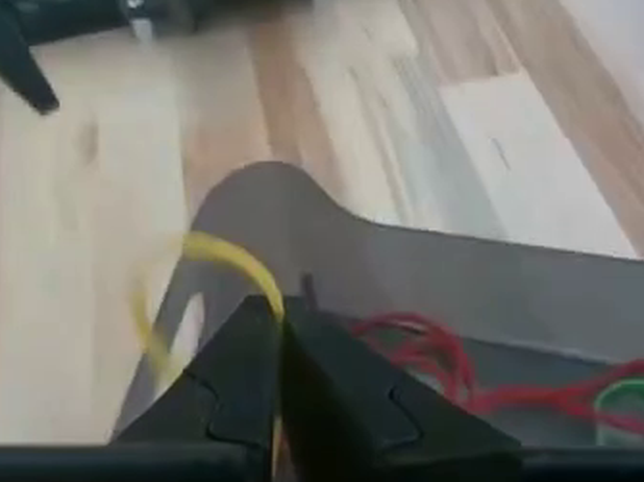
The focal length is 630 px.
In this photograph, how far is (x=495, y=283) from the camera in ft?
0.768

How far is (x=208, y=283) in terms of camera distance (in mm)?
258

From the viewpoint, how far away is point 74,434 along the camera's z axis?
228 mm

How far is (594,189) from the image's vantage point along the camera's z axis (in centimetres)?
28.3

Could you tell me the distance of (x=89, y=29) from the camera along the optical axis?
36.1 centimetres

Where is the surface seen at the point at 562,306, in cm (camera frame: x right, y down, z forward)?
(8.5, 2.3, 24.3)

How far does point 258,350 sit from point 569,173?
0.782 ft

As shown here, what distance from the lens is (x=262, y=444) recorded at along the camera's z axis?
0.061m

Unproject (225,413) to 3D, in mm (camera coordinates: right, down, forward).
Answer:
(-10, 18, 65)

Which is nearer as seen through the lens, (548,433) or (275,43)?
(548,433)

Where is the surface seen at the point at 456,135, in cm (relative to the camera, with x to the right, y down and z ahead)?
(6.1, -4.9, 30.3)

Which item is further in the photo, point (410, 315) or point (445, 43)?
point (445, 43)

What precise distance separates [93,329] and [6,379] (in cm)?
4.0

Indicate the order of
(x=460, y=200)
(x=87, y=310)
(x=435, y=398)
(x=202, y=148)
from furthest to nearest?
(x=202, y=148), (x=460, y=200), (x=87, y=310), (x=435, y=398)

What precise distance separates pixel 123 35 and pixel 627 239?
11.12 inches

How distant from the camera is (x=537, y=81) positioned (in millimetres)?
319

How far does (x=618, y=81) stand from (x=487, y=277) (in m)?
0.147

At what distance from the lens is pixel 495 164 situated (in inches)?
11.51

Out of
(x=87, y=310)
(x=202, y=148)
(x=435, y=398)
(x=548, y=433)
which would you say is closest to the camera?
(x=435, y=398)

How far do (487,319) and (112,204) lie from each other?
0.564 feet

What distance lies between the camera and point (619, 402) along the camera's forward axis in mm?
230

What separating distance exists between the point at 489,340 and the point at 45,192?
0.696ft

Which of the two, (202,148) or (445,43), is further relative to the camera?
(445,43)
